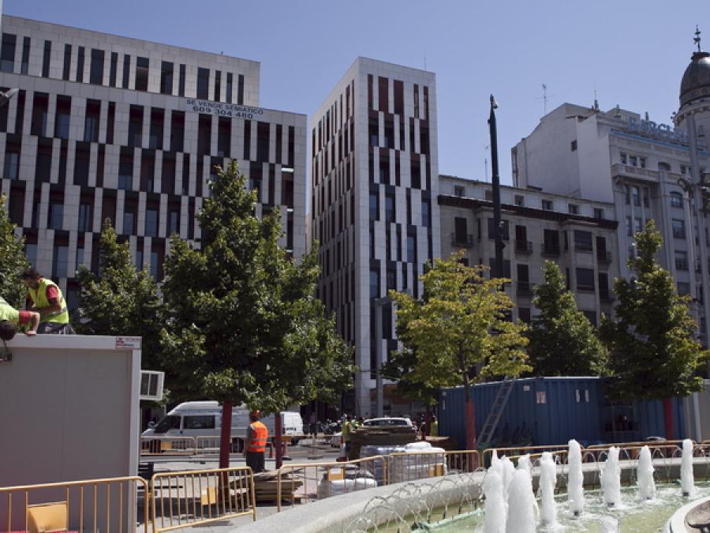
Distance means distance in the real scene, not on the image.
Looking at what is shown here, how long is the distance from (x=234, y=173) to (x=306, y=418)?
42.2 meters

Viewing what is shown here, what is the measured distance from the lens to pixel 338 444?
35.3 meters

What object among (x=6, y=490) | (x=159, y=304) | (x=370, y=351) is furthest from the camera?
(x=370, y=351)

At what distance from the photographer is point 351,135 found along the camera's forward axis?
194 ft

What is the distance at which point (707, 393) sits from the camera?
28719mm

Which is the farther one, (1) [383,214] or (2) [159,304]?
(1) [383,214]

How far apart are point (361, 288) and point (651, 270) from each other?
97.4 feet

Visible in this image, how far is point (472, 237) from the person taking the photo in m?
59.0

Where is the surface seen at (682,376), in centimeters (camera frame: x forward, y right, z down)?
(2451, 1128, 377)

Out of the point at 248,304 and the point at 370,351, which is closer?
the point at 248,304

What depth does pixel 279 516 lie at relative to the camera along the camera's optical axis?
28.6ft

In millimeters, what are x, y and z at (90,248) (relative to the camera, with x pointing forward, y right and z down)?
(48498, -17966, -1232)

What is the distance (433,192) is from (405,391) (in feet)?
84.9

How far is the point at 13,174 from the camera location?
47764 millimetres

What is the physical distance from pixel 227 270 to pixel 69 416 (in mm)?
7009

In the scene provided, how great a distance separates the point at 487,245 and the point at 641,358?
110ft

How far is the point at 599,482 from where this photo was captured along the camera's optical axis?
1501 cm

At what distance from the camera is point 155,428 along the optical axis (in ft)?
108

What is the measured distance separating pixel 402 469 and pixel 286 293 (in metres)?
7.96

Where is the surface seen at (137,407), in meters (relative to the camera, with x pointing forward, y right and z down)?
(9.45, -2.88, 1.86)

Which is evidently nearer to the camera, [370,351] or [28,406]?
[28,406]

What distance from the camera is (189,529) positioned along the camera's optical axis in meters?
10.2

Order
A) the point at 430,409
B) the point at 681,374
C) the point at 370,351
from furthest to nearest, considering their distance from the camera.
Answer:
the point at 370,351 > the point at 430,409 > the point at 681,374
